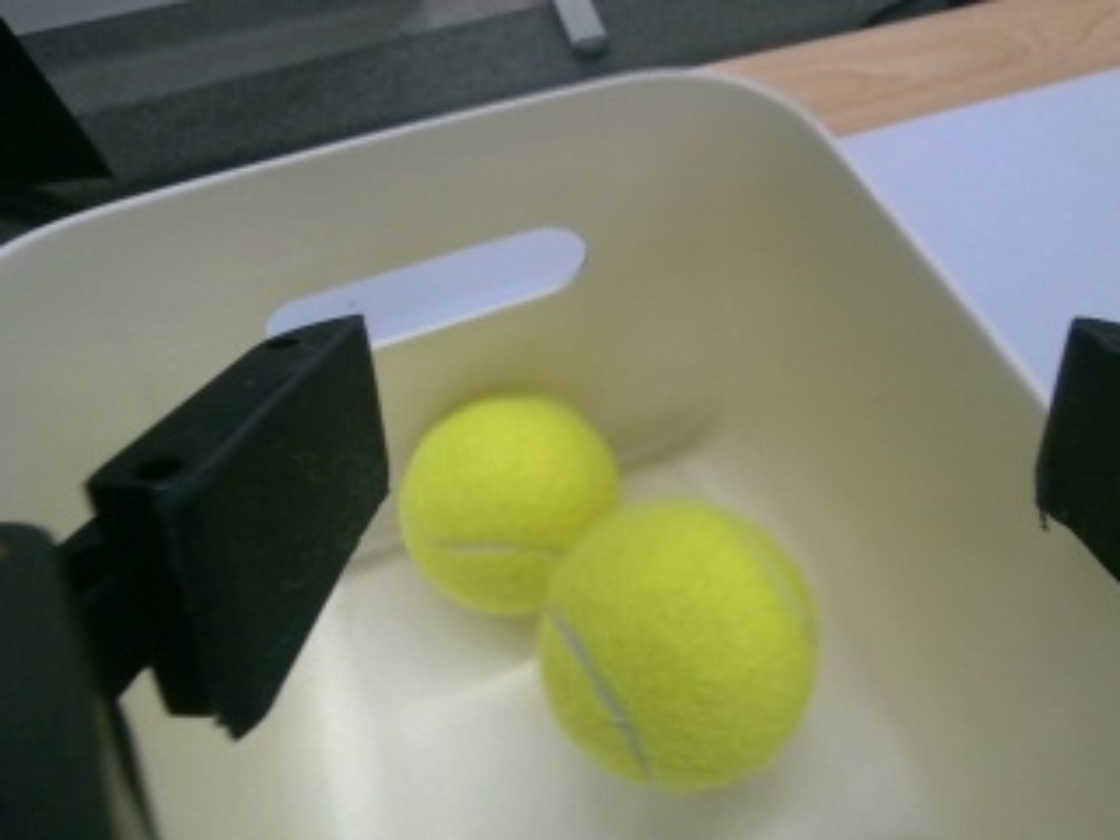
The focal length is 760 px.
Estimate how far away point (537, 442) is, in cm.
20.6
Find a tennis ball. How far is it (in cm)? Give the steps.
Position in the image: (677, 621)
Opposite edges: (679, 502), (679, 789)
Span in the image = 789 - 502 = 287 px
Real span ~ 6.6 cm
Depth = focal length * real span / span in the image = 760 * 6.6 / 287 = 17.5 cm
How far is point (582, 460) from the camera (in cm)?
21.1
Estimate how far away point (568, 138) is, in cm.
17.4
